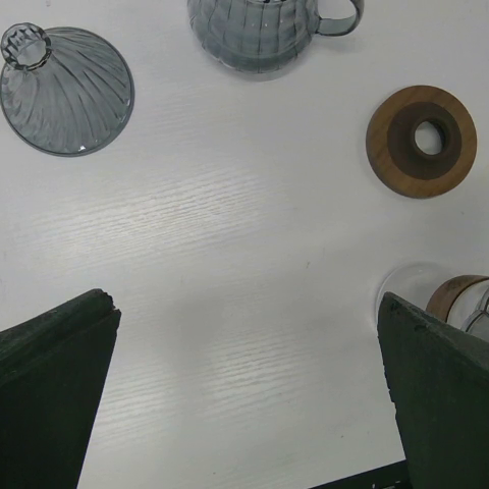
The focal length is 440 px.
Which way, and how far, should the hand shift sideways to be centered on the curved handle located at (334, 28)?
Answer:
I need to move sideways to line up with the curved handle located at (334, 28), and the move is 65 mm right.
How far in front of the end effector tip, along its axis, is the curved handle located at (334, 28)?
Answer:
In the pointing direction, the distance still to close between the jaws and the curved handle located at (334, 28) is 298 mm.
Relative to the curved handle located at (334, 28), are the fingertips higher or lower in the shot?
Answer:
The fingertips are lower in the shot.
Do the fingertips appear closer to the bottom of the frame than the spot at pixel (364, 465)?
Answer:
No.
